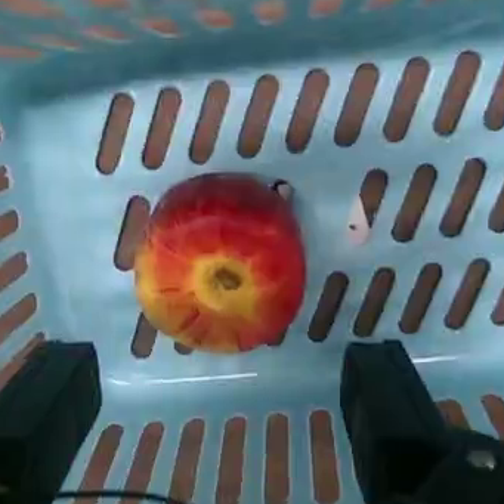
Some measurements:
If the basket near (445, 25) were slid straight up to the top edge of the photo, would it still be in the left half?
no

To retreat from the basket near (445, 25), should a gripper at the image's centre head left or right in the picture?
left

